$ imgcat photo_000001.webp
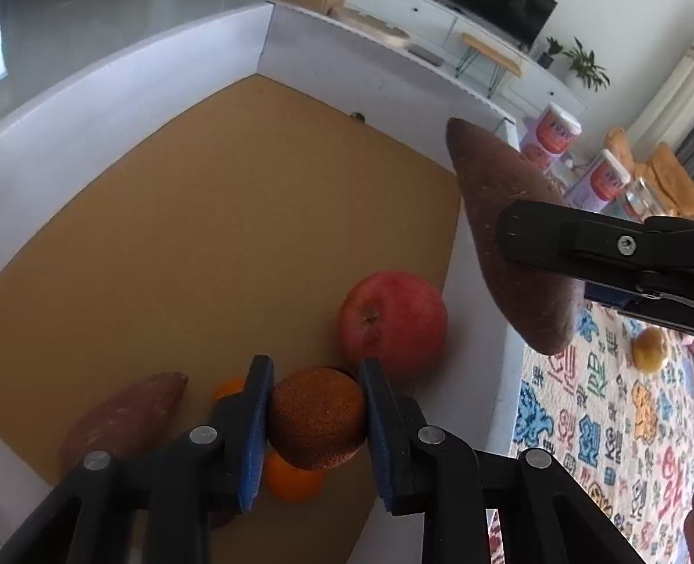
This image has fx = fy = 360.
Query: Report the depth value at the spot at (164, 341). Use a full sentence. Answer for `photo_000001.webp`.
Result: By my estimate, the spot at (164, 341) is 19.8cm from the camera.
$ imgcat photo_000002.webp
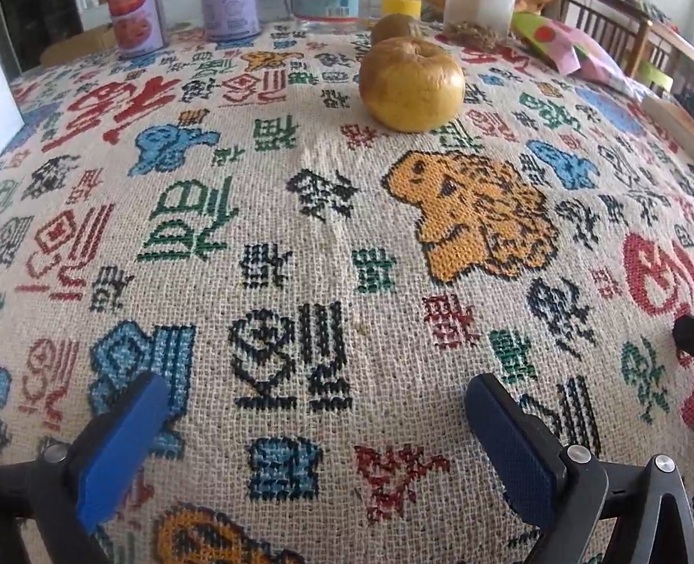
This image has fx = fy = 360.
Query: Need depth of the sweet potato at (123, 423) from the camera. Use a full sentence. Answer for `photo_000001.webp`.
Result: The depth of the sweet potato at (123, 423) is 13.6cm.
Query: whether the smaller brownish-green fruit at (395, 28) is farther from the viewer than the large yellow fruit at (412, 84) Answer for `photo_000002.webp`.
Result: yep
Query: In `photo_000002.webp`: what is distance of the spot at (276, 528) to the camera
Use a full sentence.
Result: Measured from the camera, the spot at (276, 528) is 8.7cm away.
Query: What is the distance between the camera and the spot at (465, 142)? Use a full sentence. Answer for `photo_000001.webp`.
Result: The image puts the spot at (465, 142) at a depth of 11.6cm.
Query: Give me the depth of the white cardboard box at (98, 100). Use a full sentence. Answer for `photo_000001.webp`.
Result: The white cardboard box at (98, 100) lies at roughly 18.1cm from the camera.
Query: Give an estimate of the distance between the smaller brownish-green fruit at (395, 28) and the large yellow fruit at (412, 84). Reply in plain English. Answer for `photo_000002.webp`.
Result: Straight-line distance, the smaller brownish-green fruit at (395, 28) to the large yellow fruit at (412, 84): 14.3cm.
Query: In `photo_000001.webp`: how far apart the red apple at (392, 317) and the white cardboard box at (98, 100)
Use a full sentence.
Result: A straight line from the red apple at (392, 317) to the white cardboard box at (98, 100) would be 24.6cm long.
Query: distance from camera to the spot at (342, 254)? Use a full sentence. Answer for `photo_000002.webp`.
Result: The spot at (342, 254) sits 14.6cm from the camera.
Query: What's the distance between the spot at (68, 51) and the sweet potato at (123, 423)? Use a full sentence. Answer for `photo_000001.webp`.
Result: The distance from the spot at (68, 51) to the sweet potato at (123, 423) is 211.4cm.
